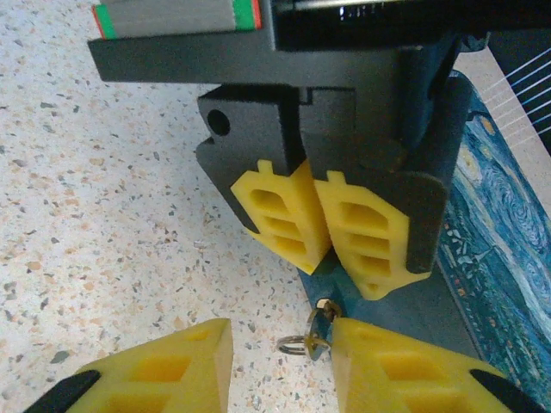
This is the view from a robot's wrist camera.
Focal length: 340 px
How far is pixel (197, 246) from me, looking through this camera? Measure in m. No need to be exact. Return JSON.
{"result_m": 0.15}
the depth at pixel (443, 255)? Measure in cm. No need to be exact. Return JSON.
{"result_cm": 12}
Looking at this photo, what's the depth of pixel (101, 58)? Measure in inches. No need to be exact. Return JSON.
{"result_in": 3}
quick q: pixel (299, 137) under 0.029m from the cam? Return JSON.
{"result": false}
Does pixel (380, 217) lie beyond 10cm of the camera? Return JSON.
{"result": false}
